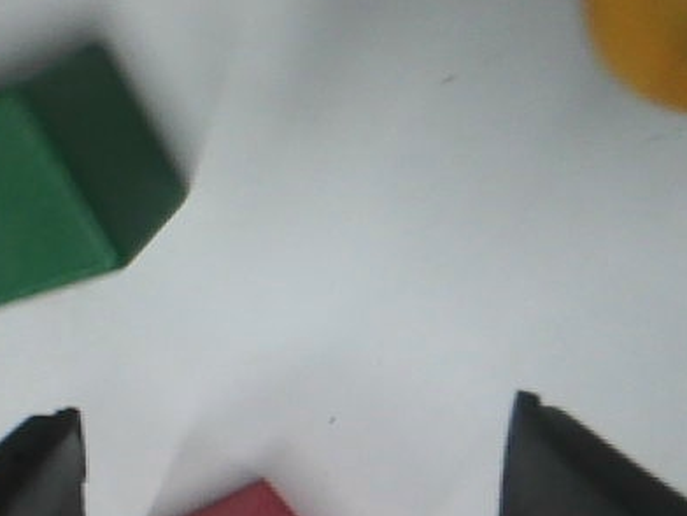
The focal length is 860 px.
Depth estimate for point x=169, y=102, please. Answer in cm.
Around 22.9cm
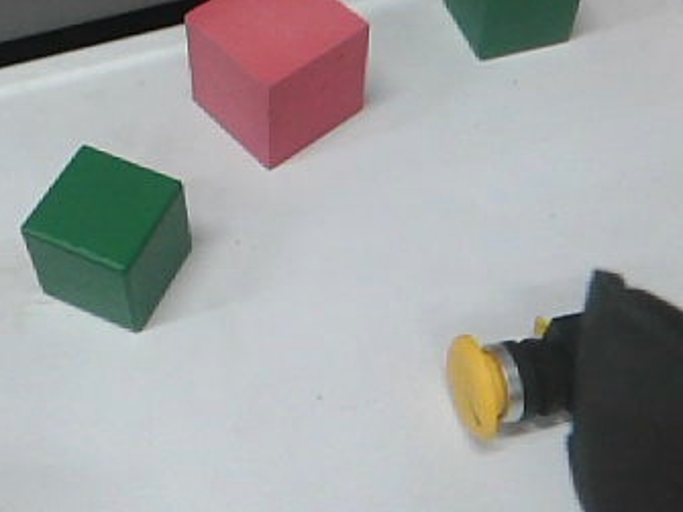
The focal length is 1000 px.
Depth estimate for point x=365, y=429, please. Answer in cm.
Around 40.2cm
